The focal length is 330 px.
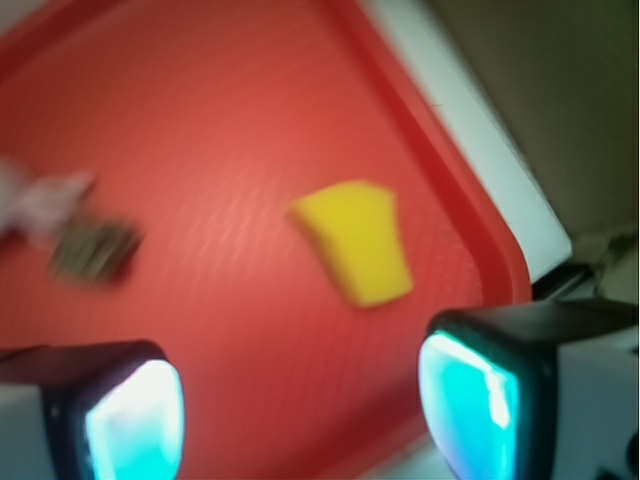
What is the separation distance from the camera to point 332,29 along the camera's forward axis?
0.611 ft

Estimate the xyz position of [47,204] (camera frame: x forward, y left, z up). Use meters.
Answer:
(0.161, 0.132, 0.021)

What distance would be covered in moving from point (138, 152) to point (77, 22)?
0.09 metres

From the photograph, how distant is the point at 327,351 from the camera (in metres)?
0.17

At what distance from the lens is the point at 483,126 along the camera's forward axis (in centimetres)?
19.3

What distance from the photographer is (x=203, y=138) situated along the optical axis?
17.9cm

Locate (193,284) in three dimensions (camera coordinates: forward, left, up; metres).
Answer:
(0.171, 0.058, -0.021)

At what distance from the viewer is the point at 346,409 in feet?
0.55

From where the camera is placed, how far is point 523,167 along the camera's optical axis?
191 mm

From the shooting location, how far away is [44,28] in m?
0.17

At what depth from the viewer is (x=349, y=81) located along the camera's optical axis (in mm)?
185

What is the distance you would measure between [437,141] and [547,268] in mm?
99

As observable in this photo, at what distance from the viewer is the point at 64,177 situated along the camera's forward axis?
173 millimetres

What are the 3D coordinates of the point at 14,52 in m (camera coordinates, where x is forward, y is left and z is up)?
(0.169, 0.169, 0.113)

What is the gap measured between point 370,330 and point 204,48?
0.18m

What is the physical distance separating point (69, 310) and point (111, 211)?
5.7 centimetres

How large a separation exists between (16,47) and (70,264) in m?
0.14

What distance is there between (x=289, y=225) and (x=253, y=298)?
0.04m
